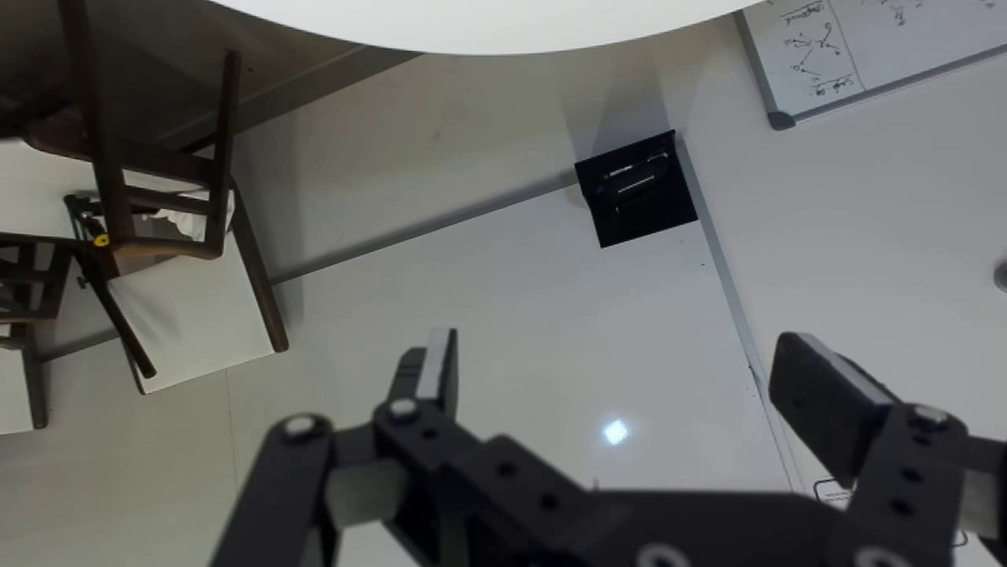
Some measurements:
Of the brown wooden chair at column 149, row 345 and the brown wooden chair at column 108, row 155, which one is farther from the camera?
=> The brown wooden chair at column 149, row 345
